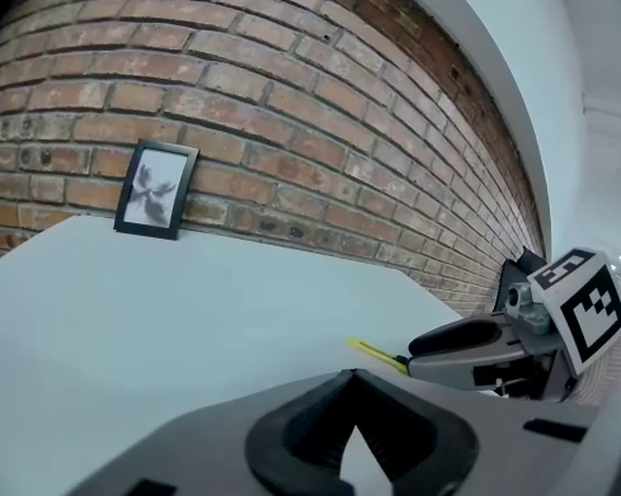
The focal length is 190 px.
The depth of the surface at (193,292) is 206 millimeters.
The depth of the surface at (438,112) is 392 millimeters.
The depth of the surface at (385,114) is 368 millimeters.
The depth of the surface at (268,222) is 392 millimeters.
